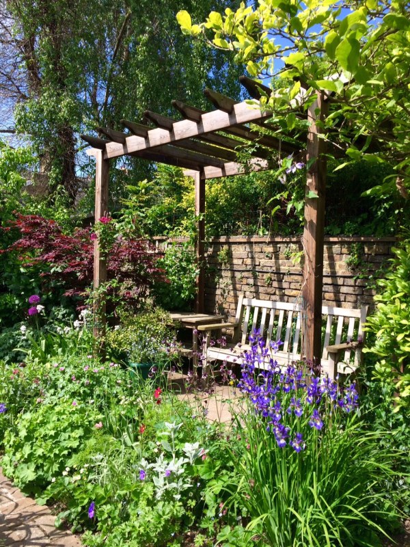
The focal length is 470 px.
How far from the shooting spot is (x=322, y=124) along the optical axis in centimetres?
244

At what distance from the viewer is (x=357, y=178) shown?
5312mm

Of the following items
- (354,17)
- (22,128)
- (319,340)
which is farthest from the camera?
(22,128)

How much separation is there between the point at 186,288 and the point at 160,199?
3514mm

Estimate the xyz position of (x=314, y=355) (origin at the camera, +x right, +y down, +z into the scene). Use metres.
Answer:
(0.86, 0.64, 3.65)

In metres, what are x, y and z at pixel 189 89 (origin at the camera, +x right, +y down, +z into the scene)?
(-0.38, -4.53, 11.46)

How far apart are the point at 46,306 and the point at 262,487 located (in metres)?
5.12

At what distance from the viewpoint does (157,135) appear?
5.02 meters

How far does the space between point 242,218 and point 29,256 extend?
10.3 feet

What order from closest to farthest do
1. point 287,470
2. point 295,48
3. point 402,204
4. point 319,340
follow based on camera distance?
point 287,470
point 295,48
point 319,340
point 402,204

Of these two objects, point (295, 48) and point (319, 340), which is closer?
point (295, 48)

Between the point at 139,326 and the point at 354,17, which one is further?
the point at 139,326

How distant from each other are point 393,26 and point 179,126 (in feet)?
10.2

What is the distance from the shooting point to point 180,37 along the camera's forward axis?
11.7 meters

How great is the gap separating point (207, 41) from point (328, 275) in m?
3.16

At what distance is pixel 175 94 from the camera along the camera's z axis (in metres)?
11.9

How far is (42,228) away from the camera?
6.25 meters

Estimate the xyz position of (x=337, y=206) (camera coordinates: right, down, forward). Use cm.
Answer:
(157, -79, 552)

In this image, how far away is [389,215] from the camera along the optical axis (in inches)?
193

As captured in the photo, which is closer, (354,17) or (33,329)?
(354,17)

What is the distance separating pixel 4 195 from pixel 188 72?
5.95 meters

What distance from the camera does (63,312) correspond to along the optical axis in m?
6.36

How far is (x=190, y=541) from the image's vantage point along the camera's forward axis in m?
2.44
